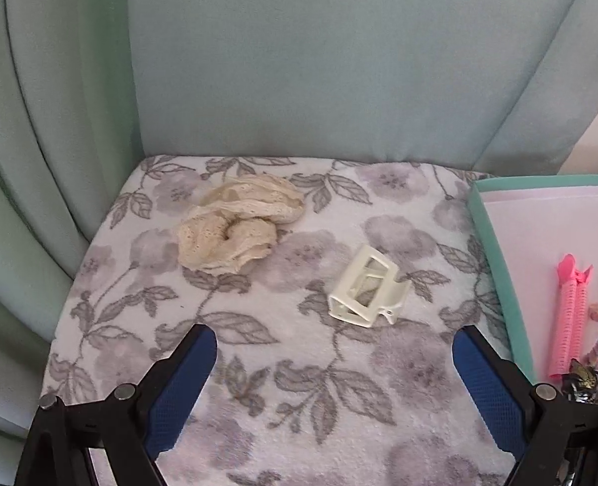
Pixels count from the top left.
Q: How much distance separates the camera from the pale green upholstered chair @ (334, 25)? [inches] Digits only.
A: 7.9
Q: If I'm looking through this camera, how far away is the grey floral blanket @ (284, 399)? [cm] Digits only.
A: 18.3
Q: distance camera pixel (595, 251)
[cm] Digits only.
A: 19.5
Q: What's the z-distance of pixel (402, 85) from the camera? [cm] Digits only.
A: 23.7
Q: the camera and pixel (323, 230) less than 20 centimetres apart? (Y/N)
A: N.
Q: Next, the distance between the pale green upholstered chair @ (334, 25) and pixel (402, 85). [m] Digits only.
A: 0.083
